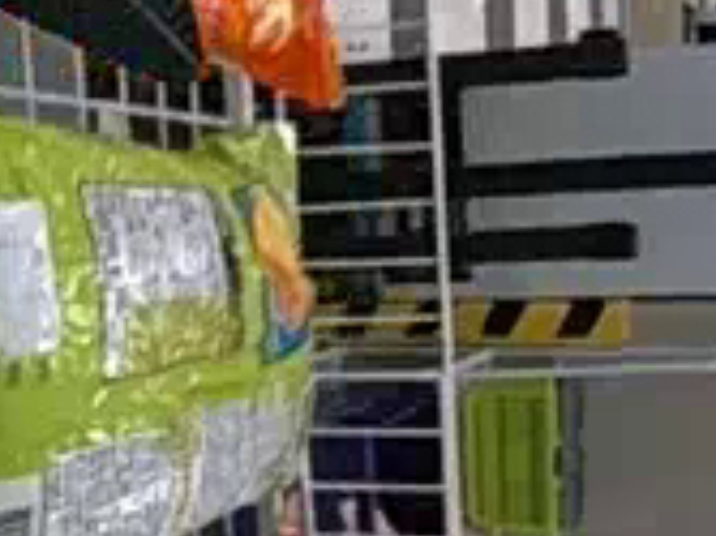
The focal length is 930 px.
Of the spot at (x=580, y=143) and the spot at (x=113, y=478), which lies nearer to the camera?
spot at (x=113, y=478)
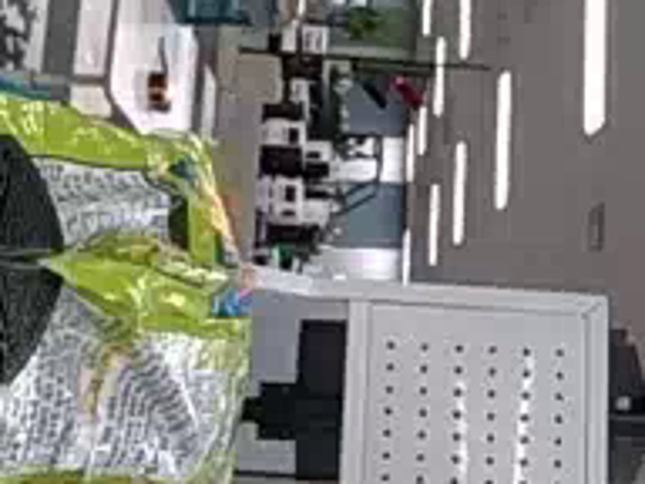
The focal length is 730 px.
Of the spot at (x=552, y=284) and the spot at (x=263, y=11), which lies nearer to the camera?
spot at (x=263, y=11)
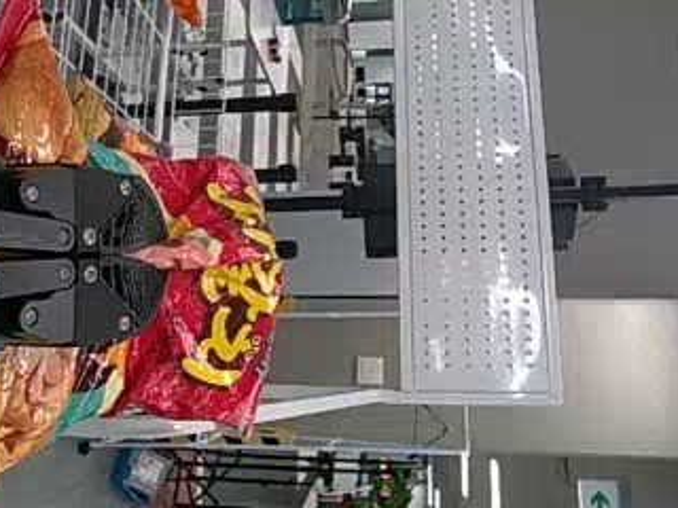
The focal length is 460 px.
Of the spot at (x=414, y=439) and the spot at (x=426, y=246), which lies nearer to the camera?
spot at (x=426, y=246)
